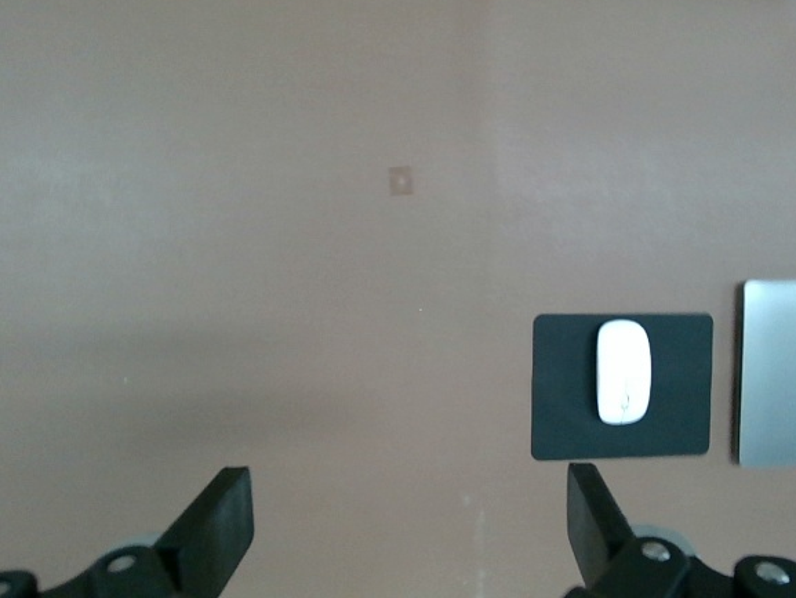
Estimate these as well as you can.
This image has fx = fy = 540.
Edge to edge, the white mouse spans 6 cm.
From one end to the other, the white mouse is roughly 11 cm.
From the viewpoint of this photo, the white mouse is 57 cm away.
